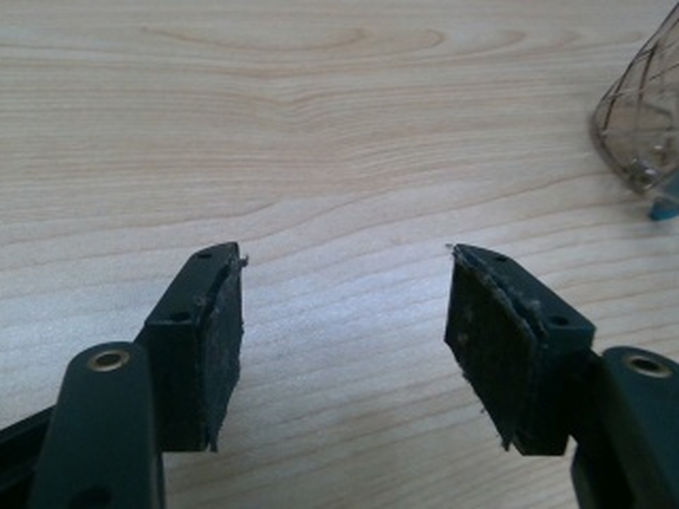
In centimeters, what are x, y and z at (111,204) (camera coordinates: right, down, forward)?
(-6.9, -1.5, 13.5)

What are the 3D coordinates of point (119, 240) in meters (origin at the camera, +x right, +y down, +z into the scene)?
(-0.064, -0.004, 0.129)

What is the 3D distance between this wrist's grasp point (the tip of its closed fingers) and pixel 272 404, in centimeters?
3.5

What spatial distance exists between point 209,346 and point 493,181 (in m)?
0.140

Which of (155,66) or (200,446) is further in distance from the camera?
(155,66)

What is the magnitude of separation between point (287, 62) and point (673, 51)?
5.60 inches

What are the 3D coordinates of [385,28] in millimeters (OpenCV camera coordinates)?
(21, -108, 222)

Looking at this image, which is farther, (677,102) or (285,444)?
(677,102)

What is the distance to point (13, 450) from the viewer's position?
5.9 centimetres

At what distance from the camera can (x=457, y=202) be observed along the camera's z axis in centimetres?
17.0

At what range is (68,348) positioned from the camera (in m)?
0.110

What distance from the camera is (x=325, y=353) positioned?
0.126m

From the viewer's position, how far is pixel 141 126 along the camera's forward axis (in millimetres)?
154

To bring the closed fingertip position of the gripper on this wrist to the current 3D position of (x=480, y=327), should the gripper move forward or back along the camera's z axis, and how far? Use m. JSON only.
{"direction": "back", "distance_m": 0.023}

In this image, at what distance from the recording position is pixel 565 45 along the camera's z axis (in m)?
0.252

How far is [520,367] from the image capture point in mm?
77

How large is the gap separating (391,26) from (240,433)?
0.649 ft

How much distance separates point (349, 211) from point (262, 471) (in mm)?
85

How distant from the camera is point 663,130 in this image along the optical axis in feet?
0.588

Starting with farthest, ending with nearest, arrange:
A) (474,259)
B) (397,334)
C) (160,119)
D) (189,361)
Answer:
(160,119) > (397,334) > (474,259) > (189,361)

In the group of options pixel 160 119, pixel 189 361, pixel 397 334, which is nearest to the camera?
pixel 189 361

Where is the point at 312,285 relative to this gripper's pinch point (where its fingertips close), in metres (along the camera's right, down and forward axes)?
(-0.008, 0.002, 0.023)

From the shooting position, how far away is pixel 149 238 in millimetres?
132

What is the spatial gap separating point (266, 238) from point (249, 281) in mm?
16

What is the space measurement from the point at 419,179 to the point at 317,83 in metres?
0.059

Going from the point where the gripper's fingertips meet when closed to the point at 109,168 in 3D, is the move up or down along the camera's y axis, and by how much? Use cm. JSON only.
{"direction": "up", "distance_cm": 3.5}
